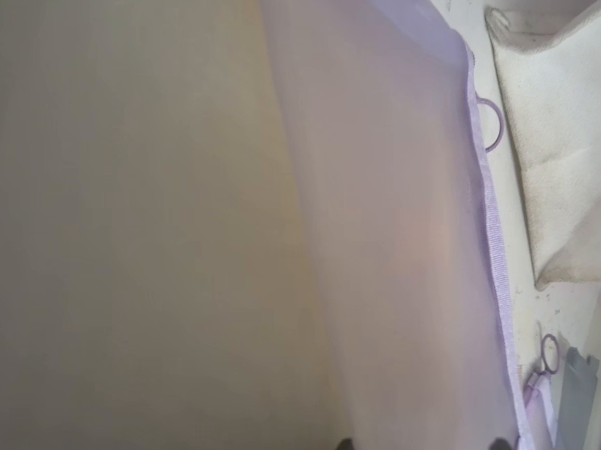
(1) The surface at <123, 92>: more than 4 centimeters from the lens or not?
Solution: Yes
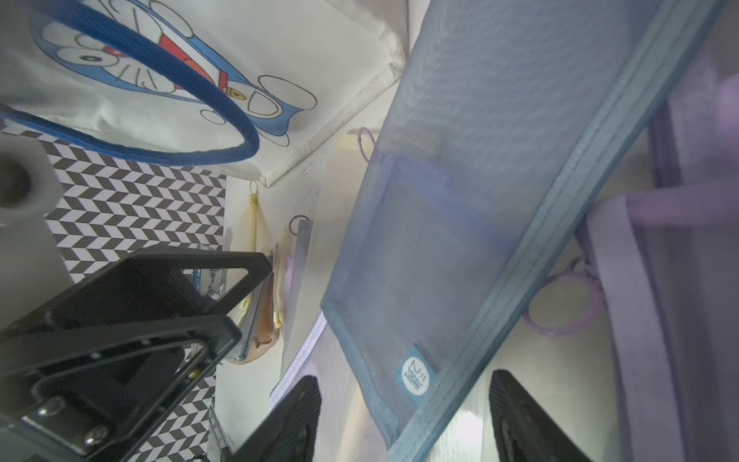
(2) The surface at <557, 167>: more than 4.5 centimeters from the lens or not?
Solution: Yes
